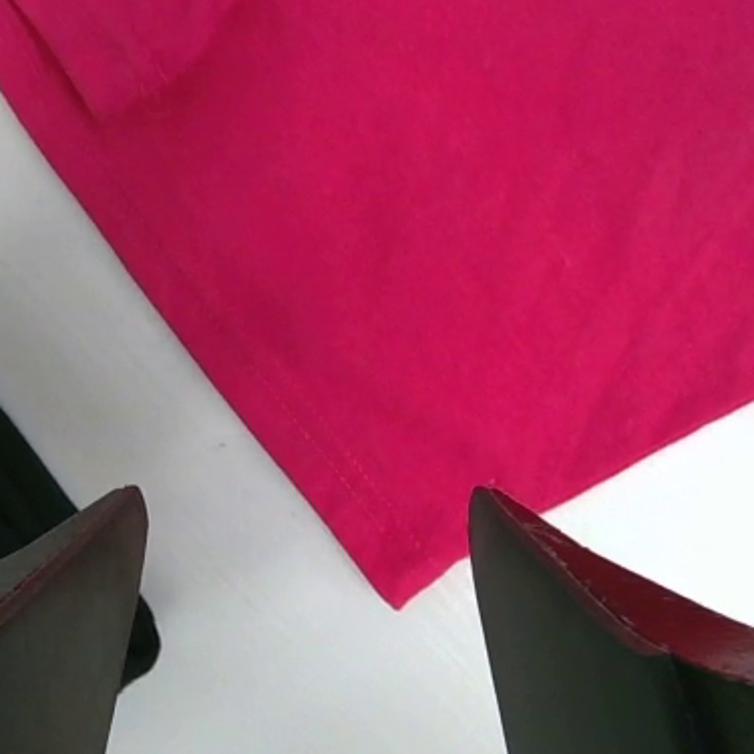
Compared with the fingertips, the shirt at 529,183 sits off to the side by 2.4 inches to the right.
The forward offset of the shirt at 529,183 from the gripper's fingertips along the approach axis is 4.2 inches.
